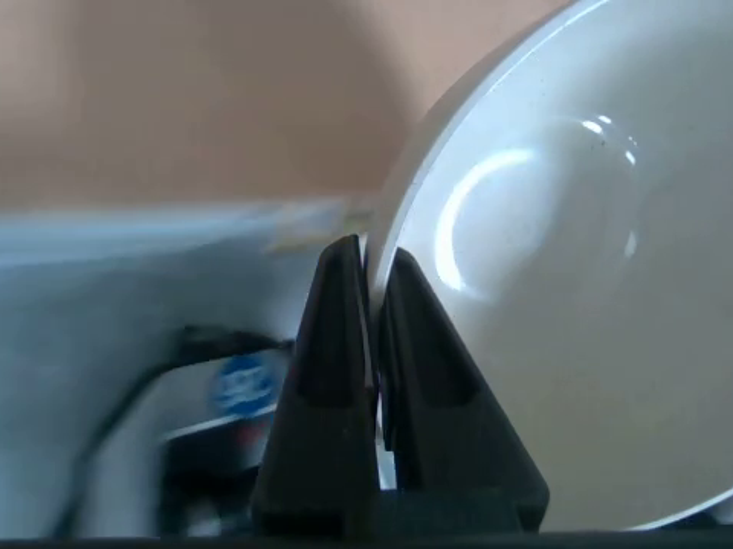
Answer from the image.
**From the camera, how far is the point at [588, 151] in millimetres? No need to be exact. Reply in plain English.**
179 mm or so.

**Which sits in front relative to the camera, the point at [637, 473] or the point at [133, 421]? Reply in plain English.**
The closer one is the point at [637, 473].

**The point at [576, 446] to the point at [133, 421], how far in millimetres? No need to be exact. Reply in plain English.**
Roughly 633 mm.

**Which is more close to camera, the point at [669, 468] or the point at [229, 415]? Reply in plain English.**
The closer one is the point at [669, 468].

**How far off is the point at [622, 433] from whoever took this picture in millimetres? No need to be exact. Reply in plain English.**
Roughly 184 mm from the viewpoint.

